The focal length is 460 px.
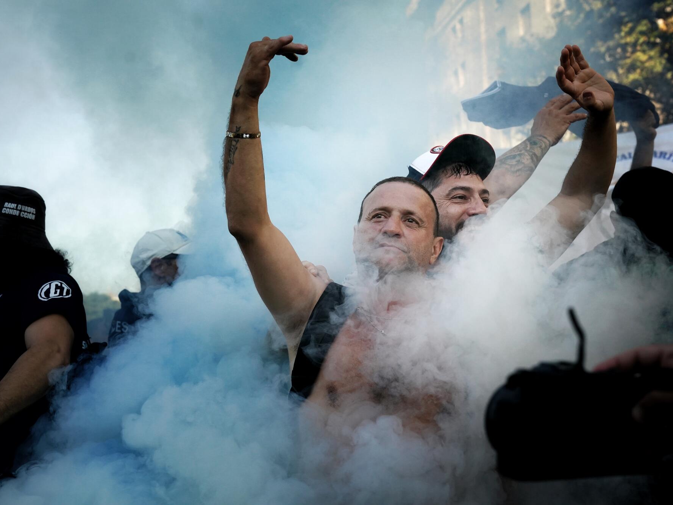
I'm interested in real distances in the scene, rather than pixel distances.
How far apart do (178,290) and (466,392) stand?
6.47 feet

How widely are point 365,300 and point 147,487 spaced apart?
121 centimetres

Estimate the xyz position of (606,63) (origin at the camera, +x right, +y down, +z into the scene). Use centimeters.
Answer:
(583, -408, 994)

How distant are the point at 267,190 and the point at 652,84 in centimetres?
965

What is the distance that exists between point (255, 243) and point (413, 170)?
173 cm

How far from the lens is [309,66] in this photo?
433cm

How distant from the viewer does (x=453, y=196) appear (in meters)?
2.79

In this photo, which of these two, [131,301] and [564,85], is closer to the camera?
[564,85]

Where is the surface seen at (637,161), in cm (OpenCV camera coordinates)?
(300, -90, 461)

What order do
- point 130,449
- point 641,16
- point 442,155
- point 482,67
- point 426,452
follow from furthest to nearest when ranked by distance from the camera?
point 482,67, point 641,16, point 442,155, point 130,449, point 426,452

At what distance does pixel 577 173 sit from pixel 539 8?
1768cm

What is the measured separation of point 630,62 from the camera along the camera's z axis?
9.51m

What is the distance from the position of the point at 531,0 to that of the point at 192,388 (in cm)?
1961

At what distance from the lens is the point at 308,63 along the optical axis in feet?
14.2

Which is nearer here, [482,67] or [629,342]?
[629,342]

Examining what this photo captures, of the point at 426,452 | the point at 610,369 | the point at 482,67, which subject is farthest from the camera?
the point at 482,67

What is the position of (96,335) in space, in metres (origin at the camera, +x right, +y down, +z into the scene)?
(-2.74, 0.95, 5.13)

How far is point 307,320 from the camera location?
1.97 metres

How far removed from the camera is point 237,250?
337cm

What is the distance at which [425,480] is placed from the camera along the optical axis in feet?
5.28

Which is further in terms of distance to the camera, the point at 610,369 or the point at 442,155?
the point at 442,155

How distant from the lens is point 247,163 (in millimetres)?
1818

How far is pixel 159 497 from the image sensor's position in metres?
1.83
